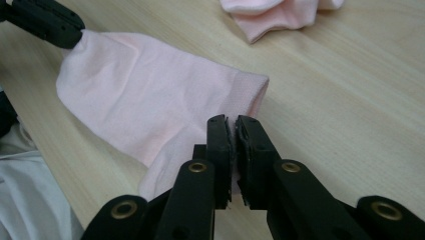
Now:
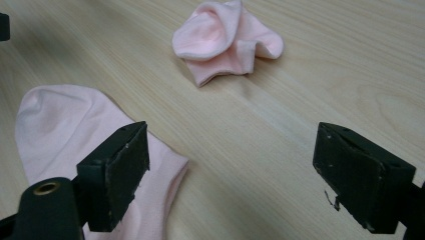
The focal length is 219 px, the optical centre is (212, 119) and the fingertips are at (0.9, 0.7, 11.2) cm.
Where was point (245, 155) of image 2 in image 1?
[305, 111]
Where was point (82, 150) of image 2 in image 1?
[142, 93]
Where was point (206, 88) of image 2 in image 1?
[258, 45]
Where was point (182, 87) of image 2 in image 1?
[232, 45]
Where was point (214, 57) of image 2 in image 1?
[268, 10]
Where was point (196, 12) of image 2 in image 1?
out of view
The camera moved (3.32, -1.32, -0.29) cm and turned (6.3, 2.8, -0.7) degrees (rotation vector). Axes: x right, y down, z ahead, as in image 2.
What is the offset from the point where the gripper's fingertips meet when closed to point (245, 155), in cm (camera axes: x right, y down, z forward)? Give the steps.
Same point in image 1: (305, 111)
Lens distortion: small
Corrected for the turn = (305, 111) rotated by (-6.3, -2.8, 0.7) degrees = (293, 136)
Parallax in x = 293 − 245 = 48 px
Pixels from centre = 293 − 212 = 81 px
Depth = (focal length × move right − pixels from centre × move ahead) ÷ parallax = (219 × 3.32 − 81 × (-0.29)) ÷ 48 = (727.08 − (-23.49)) ÷ 48 = 750.57 ÷ 48 = 15.6 cm
Right of the camera = (x − centre x) × depth ÷ focal length = (245 − 212) × 15.6 ÷ 219 = 2.4 cm
Down from the camera = (y − centre y) × depth ÷ focal length = (155 − 119) × 15.6 ÷ 219 = 2.6 cm
From the fingertips = (right, down, depth) − fingertips = (2.4, 2.6, 15.6) − (0.9, 0.7, 11.2) = (1.5, 1.9, 4.4) cm
Between the fingers? no
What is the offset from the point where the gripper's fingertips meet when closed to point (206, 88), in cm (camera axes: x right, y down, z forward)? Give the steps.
Same point in image 1: (258, 45)
Lens distortion: small
Corrected for the turn = (258, 45) rotated by (-6.3, -2.8, 0.7) degrees = (246, 72)
Parallax in x = 246 − 206 = 40 px
Pixels from centre = 246 − 212 = 34 px
Depth = (focal length × move right − pixels from centre × move ahead) ÷ parallax = (219 × 3.32 − 34 × (-0.29)) ÷ 40 = (727.08 − (-9.86)) ÷ 40 = 736.94 ÷ 40 = 18.4 cm
Right of the camera = (x − centre x) × depth ÷ focal length = (206 − 212) × 18.4 ÷ 219 = -0.5 cm
Down from the camera = (y − centre y) × depth ÷ focal length = (88 − 119) × 18.4 ÷ 219 = -2.6 cm
From the fingertips = (right, down, depth) − fingertips = (-0.5, -2.6, 18.4) − (0.9, 0.7, 11.2) = (-1.4, -3.3, 7.2) cm
Between the fingers? no
